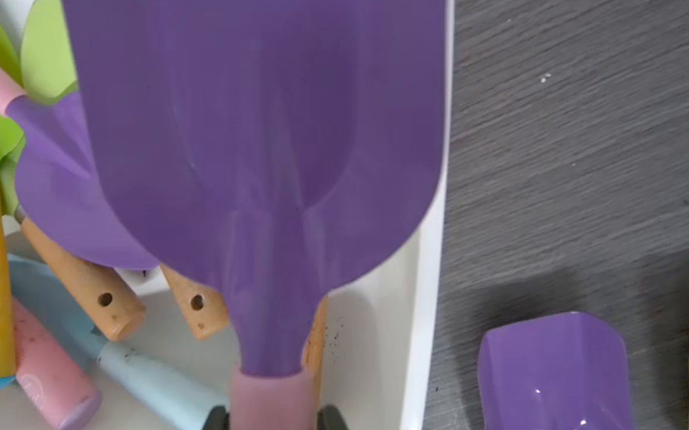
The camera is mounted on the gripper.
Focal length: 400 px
What's the camera's distance to the surface at (584, 227)? (in cm) Digits only. 22.2
Find the distance between the surface at (670, 260) and the camera. (in cm) Digits only. 22.5
Quick one: how much further out is the surface at (29, 277) than the surface at (278, 371)? (in cm) Digits only. 12.5
Is the surface at (610, 43) nearer than 9.4cm to the camera or not? No
What's the camera's distance to the surface at (93, 130)? (in cm) Digits only. 7.3
Where along the depth axis is the surface at (632, 306), counting from the camera? (in cm) Digits only. 22.7
